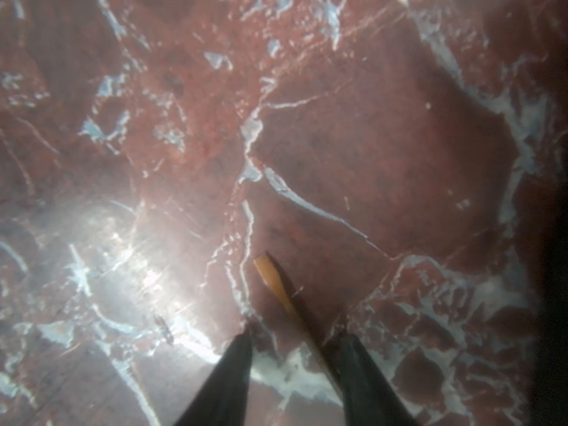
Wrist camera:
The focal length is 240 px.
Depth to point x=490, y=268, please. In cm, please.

9.4

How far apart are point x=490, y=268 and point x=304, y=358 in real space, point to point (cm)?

8.3

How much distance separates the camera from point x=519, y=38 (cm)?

8.1

